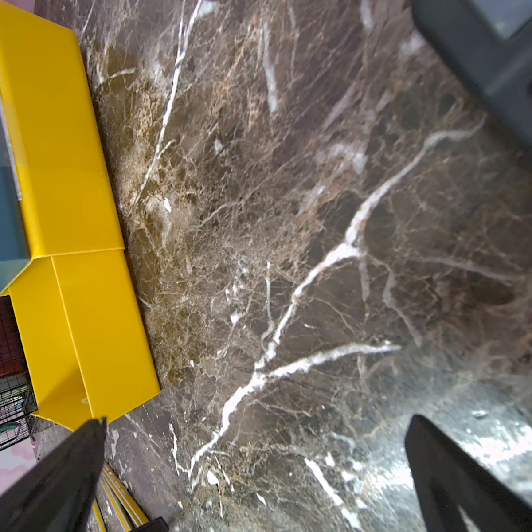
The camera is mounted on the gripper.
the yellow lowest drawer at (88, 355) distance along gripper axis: 119 mm.
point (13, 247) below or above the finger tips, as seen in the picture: Above.
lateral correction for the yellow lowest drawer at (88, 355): Left.
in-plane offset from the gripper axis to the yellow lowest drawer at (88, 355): Left 129 mm and down 77 mm.
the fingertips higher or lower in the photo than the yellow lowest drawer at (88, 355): Lower.
